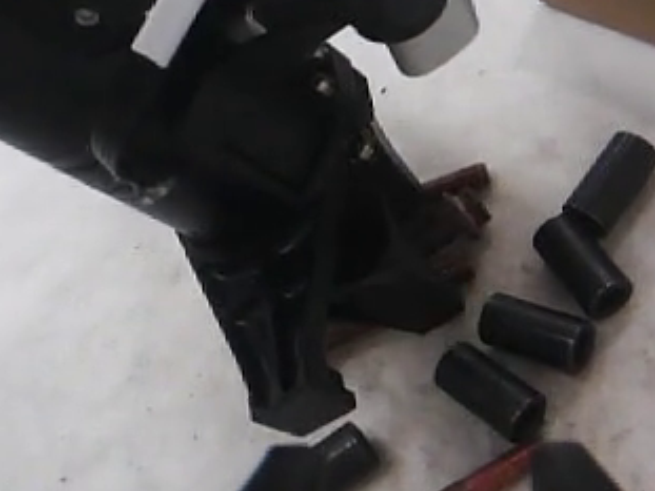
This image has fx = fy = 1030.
What is the distance between the spot at pixel 394,131 and the spot at pixel 268,207, measured point to point? [centimeters] Reply in plain English.
=> Estimated: 14.4 cm.
What is the distance between the camera and the spot at pixel 36,378? [centimeters] Reply in plain English.
=> Estimated at 42.5 cm.
the depth at the spot at pixel 243,85? [centimeters] Reply in plain English.
=> 25.6 cm, roughly.
